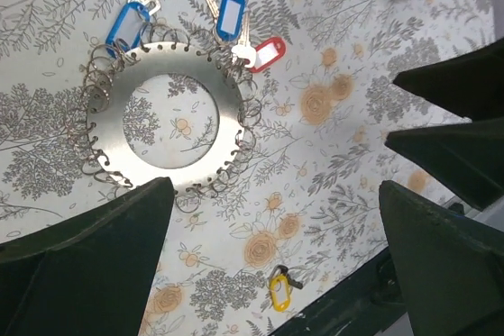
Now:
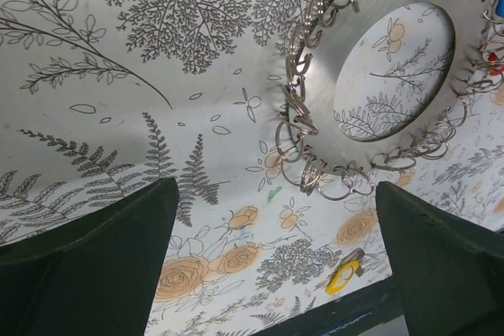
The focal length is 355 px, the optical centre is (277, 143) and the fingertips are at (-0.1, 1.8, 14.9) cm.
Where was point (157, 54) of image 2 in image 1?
[40, 194]
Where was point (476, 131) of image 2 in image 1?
[313, 147]
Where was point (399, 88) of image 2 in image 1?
[211, 150]
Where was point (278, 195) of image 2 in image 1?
[167, 244]
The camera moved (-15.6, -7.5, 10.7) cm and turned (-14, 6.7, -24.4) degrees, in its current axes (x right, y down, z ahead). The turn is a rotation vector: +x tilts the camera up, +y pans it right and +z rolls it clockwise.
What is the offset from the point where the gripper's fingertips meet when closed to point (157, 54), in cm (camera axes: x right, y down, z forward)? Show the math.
Same point in image 1: (40, 194)
Lens distortion: small
With the camera's turn undone = (40, 194) rotated by (14, -6.7, 24.4) degrees = (-14, -15)
Disparity in x = -14 − 157 = -171 px
Pixels from centre = -14 − 277 = -291 px
Depth = (focal length × move right − pixels from centre × move ahead) / disparity = (355 × (-15.6) − (-291) × 10.7) / (-171) = (-5538 − (-3113.7)) / (-171) = -2424.3 / (-171) = 14.2 cm
Right of the camera = (x − centre x) × depth / focal length = (157 − 277) × 14.2 / 355 = -4.8 cm
Down from the camera = (y − centre y) × depth / focal length = (54 − 143) × 14.2 / 355 = -3.6 cm
From the fingertips = (right, down, depth) − fingertips = (-4.8, -3.6, 14.2) − (-0.1, 1.8, 14.9) = (-4.7, -5.4, -0.7) cm
Would closing now pinch that exact spot? no
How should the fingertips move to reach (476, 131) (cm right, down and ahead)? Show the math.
Same point in image 1: (313, 147)
Lens distortion: small
With the camera's turn undone = (313, 147) rotated by (14, -6.7, 24.4) degrees = (286, 68)
Disparity in x = 286 − 476 = -190 px
Pixels from centre = 286 − 277 = 9 px
Depth = (focal length × move right − pixels from centre × move ahead) / disparity = (355 × (-15.6) − 9 × 10.7) / (-190) = (-5538 − 96.3) / (-190) = -5634.3 / (-190) = 29.7 cm
Right of the camera ≈ 16.8 cm
Down from the camera ≈ -1.1 cm
From the fingertips = (right, down, depth) − fingertips = (16.8, -1.1, 29.7) − (-0.1, 1.8, 14.9) = (16.9, -2.9, 14.8) cm
Would closing now pinch that exact spot? no
